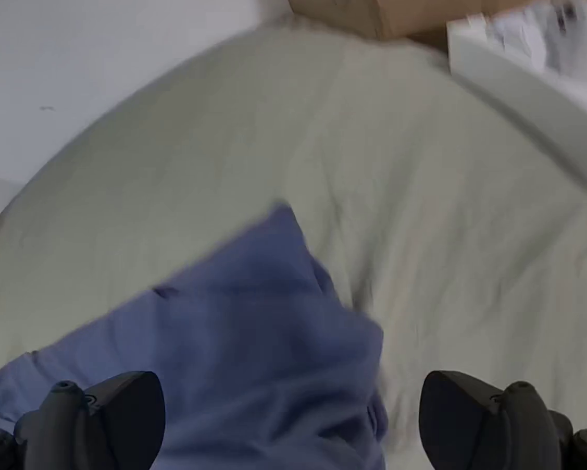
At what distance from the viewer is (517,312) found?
6.35 inches

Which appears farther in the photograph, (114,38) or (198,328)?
(114,38)

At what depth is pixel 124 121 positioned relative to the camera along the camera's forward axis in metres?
0.659

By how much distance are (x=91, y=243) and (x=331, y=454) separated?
39.8cm

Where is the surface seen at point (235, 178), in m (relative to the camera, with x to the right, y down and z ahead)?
(-0.067, -0.065, 0.332)

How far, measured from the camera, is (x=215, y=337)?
0.712 ft

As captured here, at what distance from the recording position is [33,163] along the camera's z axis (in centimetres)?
87.5

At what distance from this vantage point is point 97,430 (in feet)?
0.161

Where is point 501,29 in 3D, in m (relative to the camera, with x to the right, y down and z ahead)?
(0.258, -0.257, 0.248)

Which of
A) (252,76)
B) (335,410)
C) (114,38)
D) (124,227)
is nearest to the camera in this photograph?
(335,410)

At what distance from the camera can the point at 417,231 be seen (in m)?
0.225

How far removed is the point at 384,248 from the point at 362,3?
1.556 ft

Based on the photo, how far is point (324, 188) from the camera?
0.925ft

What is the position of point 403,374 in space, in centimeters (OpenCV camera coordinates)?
(7.1, 8.9, 16.9)

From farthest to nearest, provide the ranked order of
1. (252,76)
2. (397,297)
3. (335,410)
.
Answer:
(252,76), (397,297), (335,410)

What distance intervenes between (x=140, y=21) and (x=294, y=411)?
1.094 meters

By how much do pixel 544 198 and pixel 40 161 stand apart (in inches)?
56.89

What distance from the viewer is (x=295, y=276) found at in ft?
0.757

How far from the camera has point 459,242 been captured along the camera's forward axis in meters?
0.207

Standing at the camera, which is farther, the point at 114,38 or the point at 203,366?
the point at 114,38

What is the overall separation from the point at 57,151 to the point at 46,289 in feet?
2.828

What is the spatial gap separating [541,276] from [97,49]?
3.914ft

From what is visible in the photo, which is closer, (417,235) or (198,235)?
(417,235)
